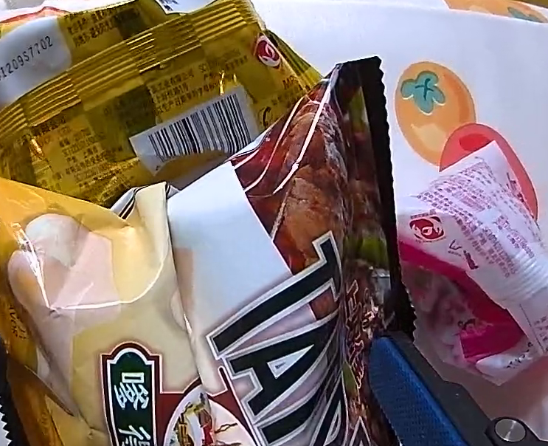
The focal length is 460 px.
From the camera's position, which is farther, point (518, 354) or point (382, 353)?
point (518, 354)

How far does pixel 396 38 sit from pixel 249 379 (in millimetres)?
175

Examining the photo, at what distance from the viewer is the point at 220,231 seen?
0.308ft

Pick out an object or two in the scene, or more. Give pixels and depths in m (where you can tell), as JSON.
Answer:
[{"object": "dark brown bag", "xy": [307, 272], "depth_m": 0.094}, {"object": "white fruit-print cloth", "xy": [529, 80], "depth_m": 0.218}, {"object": "gold bag", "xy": [115, 88]}, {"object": "pale yellow bag", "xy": [85, 316], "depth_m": 0.089}]

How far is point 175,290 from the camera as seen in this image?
9.1cm

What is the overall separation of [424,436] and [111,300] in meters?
0.074

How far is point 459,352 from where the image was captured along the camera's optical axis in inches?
5.65

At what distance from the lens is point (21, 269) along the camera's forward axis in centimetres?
8.9

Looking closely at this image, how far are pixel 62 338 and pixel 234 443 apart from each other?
0.144 ft

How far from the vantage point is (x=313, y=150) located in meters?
0.098

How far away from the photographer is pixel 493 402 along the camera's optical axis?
172 mm

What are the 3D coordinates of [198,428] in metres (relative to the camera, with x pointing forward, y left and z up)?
(0.088, 0.014, -0.044)

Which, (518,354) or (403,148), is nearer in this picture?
(518,354)

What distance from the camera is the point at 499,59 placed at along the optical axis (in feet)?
0.706

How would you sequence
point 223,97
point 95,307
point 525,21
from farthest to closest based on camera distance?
point 525,21 → point 223,97 → point 95,307

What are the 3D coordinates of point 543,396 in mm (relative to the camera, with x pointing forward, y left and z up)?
(181, -135, -82)

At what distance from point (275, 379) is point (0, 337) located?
2.62 inches

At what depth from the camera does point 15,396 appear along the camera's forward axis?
9.8cm
